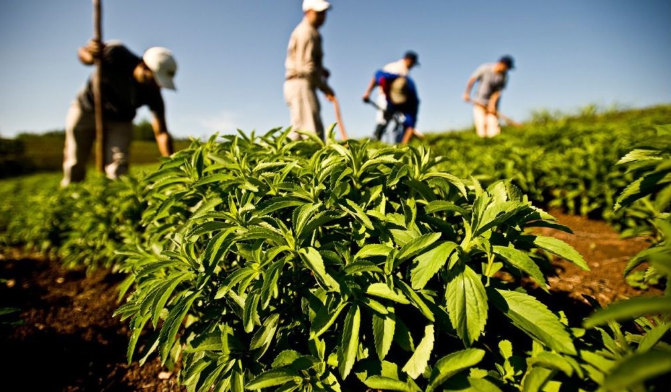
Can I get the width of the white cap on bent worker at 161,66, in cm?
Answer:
Maybe 15.6 cm.
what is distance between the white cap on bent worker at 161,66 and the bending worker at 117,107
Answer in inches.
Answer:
It comes to 17.5 in.
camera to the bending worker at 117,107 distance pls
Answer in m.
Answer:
2.500 m or so.
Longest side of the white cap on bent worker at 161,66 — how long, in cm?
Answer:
About 29.2 cm, I think.
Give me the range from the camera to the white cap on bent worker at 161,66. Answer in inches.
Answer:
Roughly 93.2 in.
